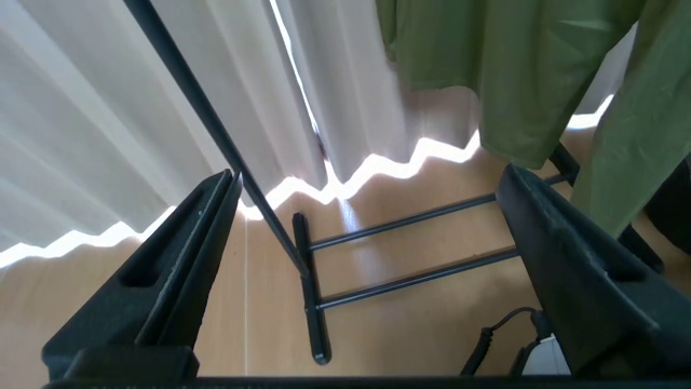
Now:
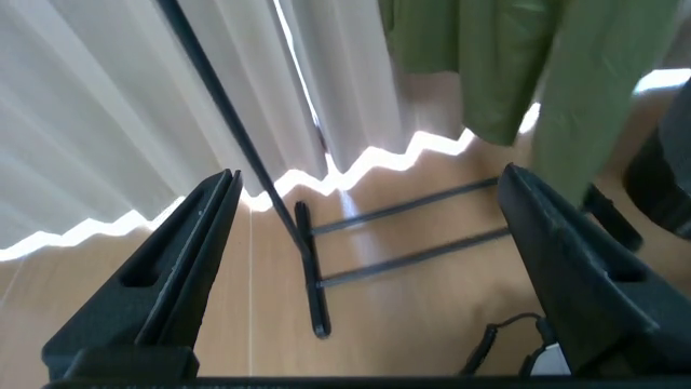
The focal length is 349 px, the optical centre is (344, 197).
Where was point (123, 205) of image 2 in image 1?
[110, 217]
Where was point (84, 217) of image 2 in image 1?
[69, 229]
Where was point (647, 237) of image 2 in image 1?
[666, 260]
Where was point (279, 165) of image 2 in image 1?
[275, 172]
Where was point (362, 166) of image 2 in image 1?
[363, 175]
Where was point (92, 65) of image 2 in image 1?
[67, 71]
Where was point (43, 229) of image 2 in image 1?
[25, 241]
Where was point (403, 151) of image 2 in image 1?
[407, 160]
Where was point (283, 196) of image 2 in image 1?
[278, 206]
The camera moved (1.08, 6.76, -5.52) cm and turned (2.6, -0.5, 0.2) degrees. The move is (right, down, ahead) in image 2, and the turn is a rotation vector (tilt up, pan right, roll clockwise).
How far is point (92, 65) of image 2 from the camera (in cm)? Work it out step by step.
In image 1: (67, 71)
Lens distortion: too large to triangulate
Depth ≈ 67.5 cm
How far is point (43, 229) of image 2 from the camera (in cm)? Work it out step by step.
In image 1: (25, 241)
Lens distortion: too large to triangulate
Depth ≈ 98.1 cm
